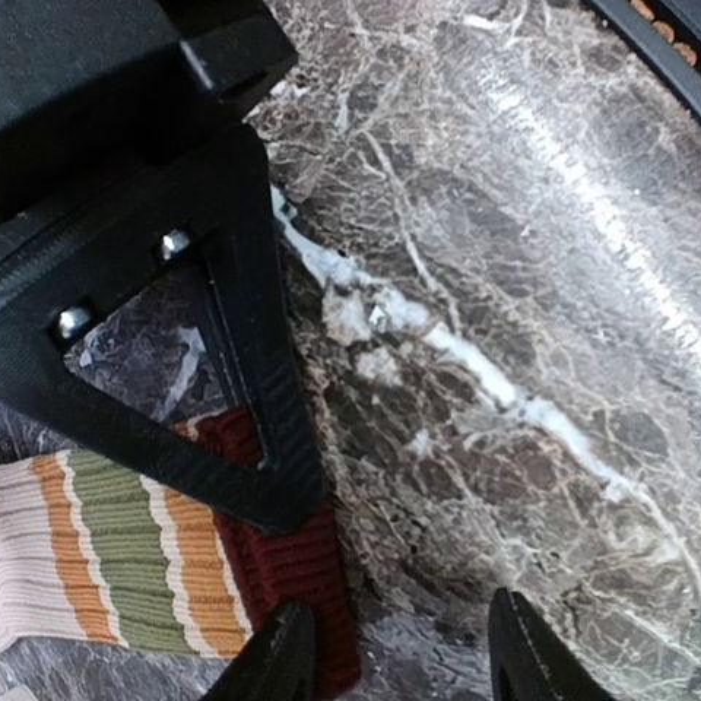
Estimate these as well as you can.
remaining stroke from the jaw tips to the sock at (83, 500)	3.7 centimetres.
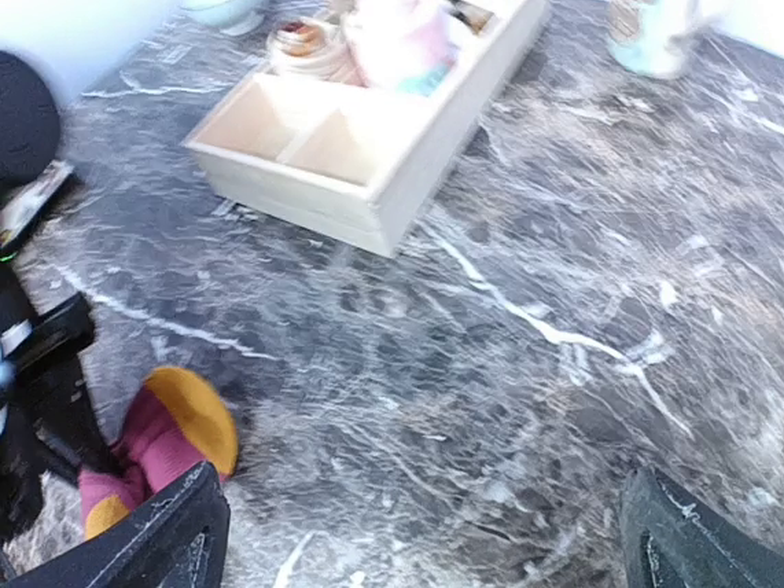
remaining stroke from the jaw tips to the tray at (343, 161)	25.3 centimetres.
